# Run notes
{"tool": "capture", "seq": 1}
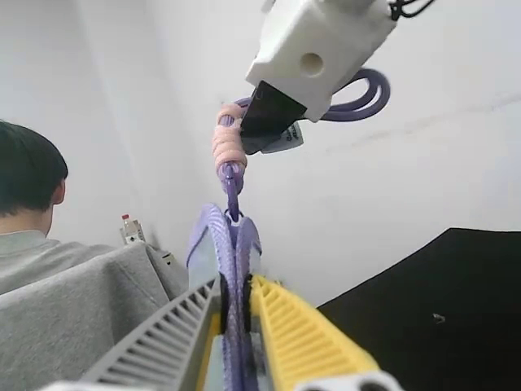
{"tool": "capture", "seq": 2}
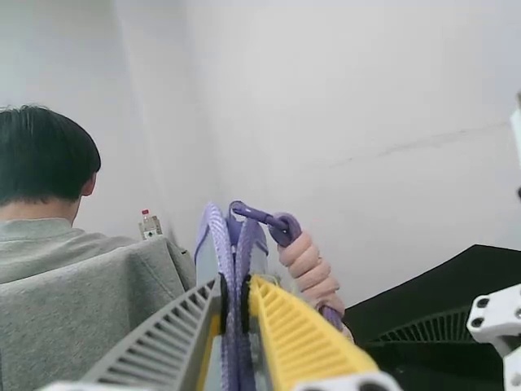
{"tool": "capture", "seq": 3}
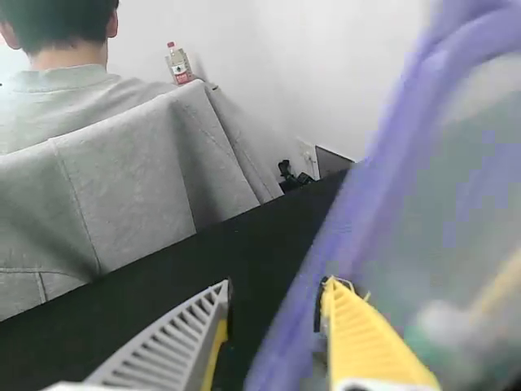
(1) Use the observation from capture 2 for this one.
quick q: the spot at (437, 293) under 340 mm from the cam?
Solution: No
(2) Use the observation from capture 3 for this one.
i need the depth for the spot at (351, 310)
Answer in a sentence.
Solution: It's roughly 104 mm from the lens.
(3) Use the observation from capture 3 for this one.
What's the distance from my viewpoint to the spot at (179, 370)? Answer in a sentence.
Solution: Its depth is about 82 mm.
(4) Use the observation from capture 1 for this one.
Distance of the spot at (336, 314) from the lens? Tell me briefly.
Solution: Roughly 506 mm from the viewpoint.
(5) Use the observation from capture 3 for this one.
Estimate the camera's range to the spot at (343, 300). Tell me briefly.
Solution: Maybe 110 mm.
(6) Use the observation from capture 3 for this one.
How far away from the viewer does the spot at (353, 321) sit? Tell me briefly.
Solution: Maybe 99 mm.
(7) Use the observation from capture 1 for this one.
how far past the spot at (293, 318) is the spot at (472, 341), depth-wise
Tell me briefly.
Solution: 267 mm.
